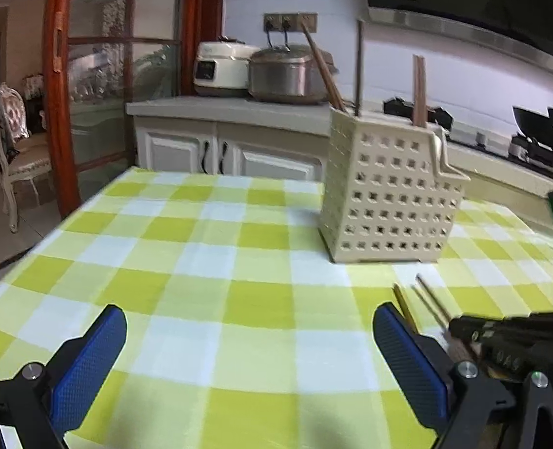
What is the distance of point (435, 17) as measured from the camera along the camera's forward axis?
0.769m

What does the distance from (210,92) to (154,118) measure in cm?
26.7

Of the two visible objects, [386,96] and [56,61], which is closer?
[56,61]

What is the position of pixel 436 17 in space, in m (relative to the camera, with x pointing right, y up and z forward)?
(0.585, 0.721, 0.766)

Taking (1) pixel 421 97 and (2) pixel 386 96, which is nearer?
(1) pixel 421 97

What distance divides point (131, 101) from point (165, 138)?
0.387 meters

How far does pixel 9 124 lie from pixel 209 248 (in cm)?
299.9

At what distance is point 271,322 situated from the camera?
228 mm

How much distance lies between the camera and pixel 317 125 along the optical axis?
0.666 metres

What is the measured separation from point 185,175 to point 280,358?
1.313 feet

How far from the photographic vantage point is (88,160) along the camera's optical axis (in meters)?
0.990

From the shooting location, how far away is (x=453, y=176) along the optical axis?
0.872ft

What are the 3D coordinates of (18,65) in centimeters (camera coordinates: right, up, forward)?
(-350.9, 224.2, 256.0)

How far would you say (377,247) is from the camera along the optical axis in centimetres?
30.3

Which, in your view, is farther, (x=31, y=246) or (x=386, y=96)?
(x=31, y=246)

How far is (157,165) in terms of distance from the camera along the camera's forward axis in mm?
996

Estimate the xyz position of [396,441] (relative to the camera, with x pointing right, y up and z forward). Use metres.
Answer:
(0.076, -0.131, 0.137)

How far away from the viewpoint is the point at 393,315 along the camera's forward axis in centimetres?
10.4

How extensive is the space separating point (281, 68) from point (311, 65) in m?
0.100

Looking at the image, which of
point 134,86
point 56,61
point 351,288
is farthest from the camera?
point 134,86

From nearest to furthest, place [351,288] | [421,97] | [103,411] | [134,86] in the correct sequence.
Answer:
[103,411] → [351,288] → [421,97] → [134,86]

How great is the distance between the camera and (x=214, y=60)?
3.241ft

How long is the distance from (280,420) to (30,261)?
0.977 ft
